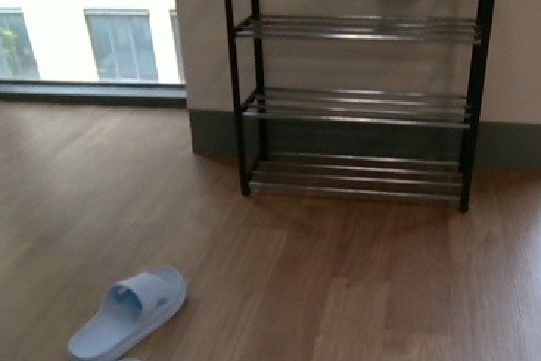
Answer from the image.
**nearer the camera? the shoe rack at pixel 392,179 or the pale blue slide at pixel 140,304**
pale blue slide

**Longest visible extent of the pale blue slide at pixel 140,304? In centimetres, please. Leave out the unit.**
22

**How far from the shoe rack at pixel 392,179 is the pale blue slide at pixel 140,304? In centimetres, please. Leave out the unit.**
70

